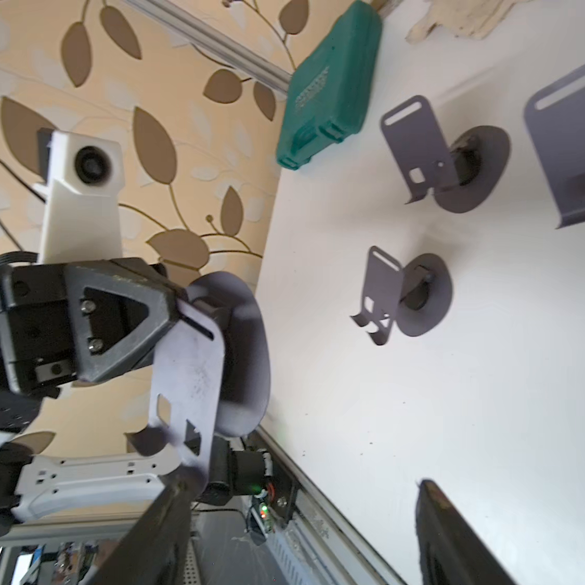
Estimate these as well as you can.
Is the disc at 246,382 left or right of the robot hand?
Looks like left.
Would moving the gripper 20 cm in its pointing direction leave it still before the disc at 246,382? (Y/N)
N
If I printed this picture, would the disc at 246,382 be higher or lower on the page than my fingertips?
In the picture, the disc at 246,382 appears higher than the fingertips.
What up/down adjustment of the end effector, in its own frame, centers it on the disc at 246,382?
Move 2.4 cm down.
